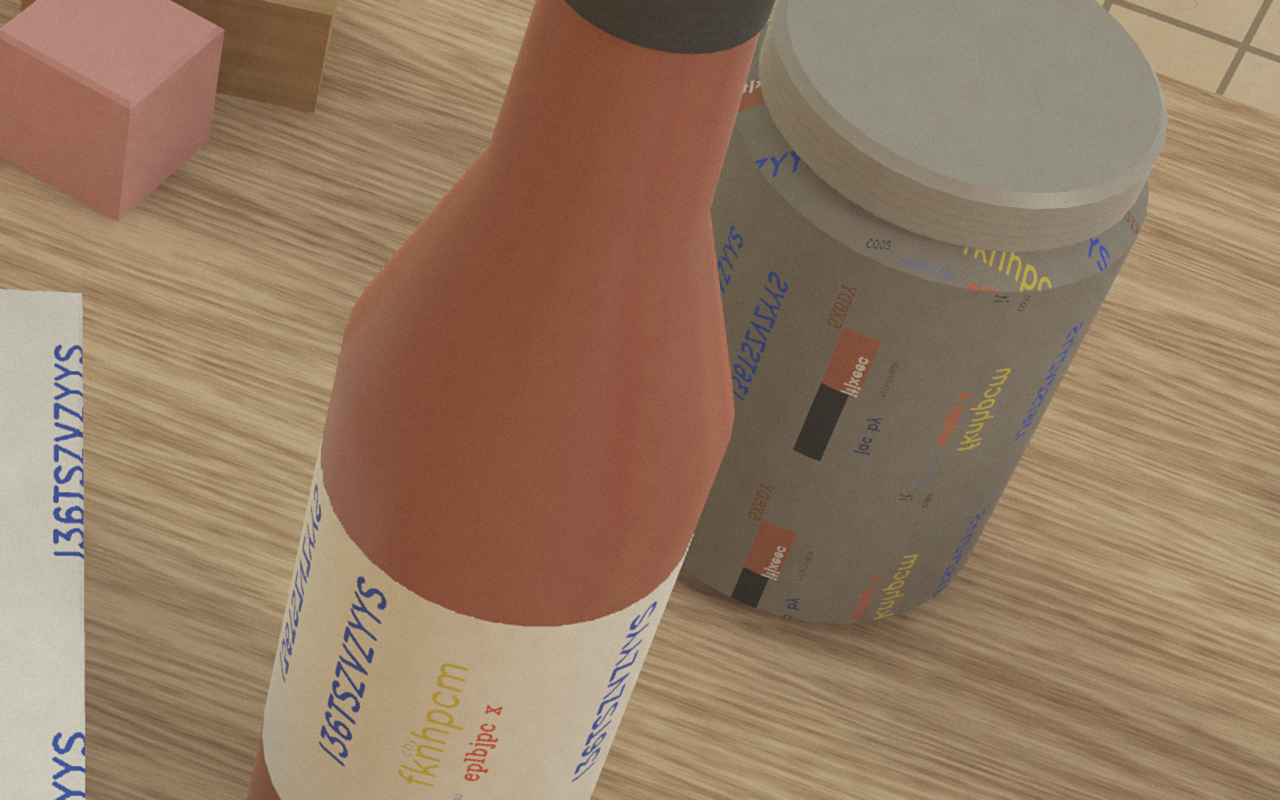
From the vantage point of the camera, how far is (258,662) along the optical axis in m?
0.49

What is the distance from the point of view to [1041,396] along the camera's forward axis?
0.49 meters

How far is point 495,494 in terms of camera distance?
1.136 feet

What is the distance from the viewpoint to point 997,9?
476mm

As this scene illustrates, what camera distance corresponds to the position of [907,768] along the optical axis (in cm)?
51.0

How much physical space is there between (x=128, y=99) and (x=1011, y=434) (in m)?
0.20

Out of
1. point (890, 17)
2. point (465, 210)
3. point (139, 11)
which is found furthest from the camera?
point (139, 11)

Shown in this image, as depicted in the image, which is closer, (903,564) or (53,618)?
(53,618)

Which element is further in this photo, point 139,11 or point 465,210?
point 139,11

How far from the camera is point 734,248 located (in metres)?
0.47

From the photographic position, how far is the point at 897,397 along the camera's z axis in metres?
0.47

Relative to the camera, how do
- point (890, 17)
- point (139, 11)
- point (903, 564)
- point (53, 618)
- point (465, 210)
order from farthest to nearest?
point (139, 11) > point (903, 564) > point (890, 17) > point (53, 618) > point (465, 210)

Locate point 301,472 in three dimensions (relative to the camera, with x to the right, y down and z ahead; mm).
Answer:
(-72, 15, 526)

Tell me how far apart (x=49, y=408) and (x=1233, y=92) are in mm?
571

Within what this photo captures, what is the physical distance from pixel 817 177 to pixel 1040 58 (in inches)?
2.05

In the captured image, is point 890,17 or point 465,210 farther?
point 890,17

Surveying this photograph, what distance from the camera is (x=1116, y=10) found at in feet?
2.92

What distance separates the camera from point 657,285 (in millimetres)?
335

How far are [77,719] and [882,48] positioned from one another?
19.0cm

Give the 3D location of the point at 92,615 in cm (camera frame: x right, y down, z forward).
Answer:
(-10.9, 4.3, 48.9)

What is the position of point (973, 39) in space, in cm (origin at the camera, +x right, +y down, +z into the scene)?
(6.3, -6.9, 46.8)

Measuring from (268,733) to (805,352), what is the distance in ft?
0.41

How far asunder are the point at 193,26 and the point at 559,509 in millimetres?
250
